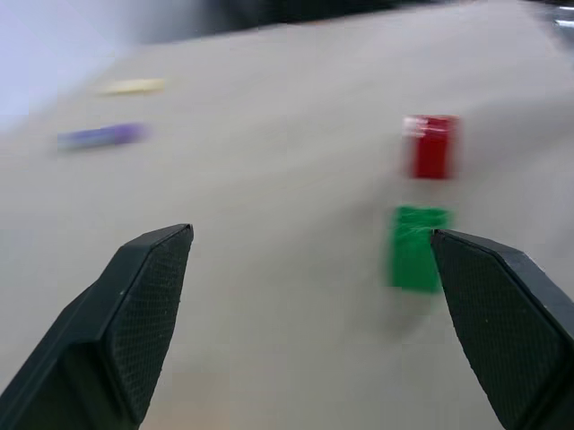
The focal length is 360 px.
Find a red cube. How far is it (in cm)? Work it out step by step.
Pixel: (431, 133)
Endpoints: (432, 116), (432, 178)
Apparent size = 178 - 116 = 62 px
Actual size ≈ 5.3 cm
Depth = focal length · actual size / apparent size = 360 · 5.3 / 62 = 30.8 cm
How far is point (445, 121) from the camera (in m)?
0.288
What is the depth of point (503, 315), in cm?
7.0
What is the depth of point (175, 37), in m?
0.903
